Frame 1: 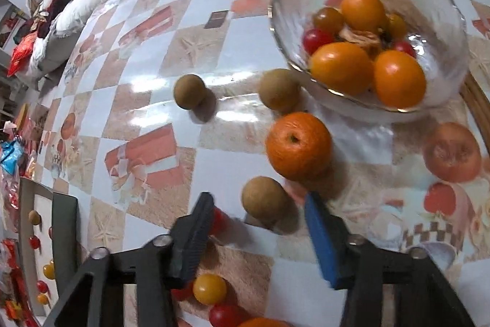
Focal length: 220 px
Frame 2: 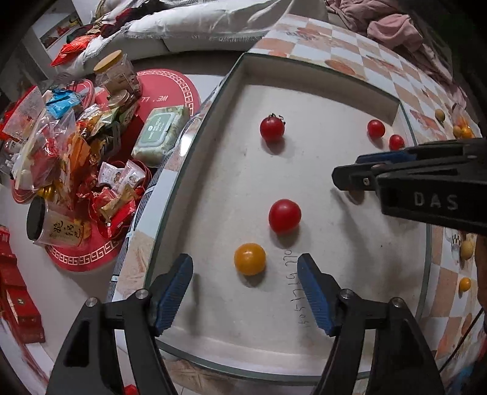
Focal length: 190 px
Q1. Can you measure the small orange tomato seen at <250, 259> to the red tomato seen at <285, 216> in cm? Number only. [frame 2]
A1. 3.6

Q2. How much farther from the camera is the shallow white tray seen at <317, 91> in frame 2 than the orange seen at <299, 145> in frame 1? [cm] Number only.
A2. 7.9

